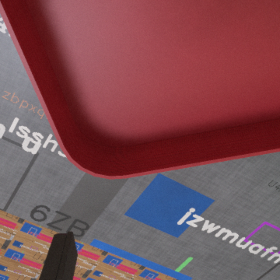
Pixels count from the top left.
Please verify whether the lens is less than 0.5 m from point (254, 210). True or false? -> true
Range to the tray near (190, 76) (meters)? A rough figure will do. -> That's 0.26 m.
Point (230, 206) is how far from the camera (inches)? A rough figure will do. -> The camera is 13 in from point (230, 206).
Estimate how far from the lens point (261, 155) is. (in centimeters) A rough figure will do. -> Around 30 cm.
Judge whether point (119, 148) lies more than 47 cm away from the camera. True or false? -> false
